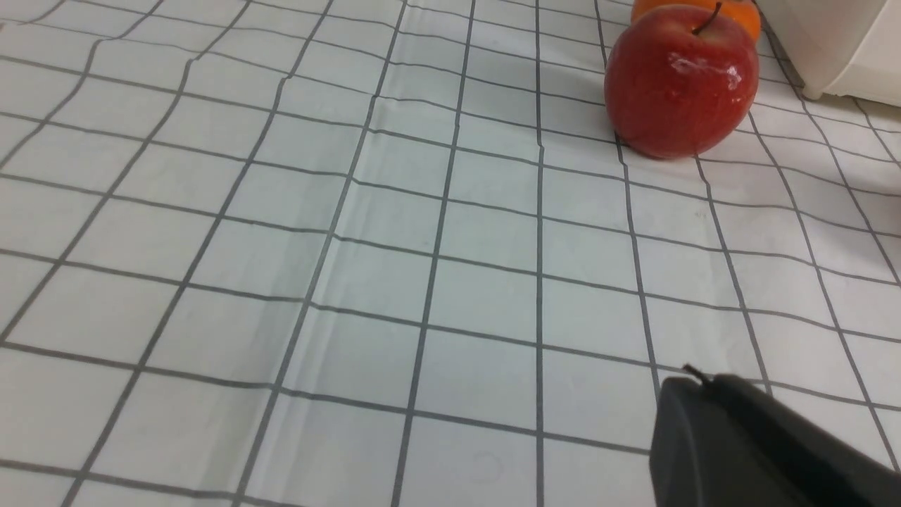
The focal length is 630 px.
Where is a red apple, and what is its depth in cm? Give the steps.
Pixel: (680, 79)
Opposite edges: (605, 81), (757, 81)
Span in the image = 757 - 605 = 152 px
Physical span ≈ 7.3 cm
Depth = focal length * physical span / span in the image = 630 * 7.3 / 152 = 30.3 cm
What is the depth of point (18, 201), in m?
0.240
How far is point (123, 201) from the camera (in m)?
0.251
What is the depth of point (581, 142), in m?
0.355
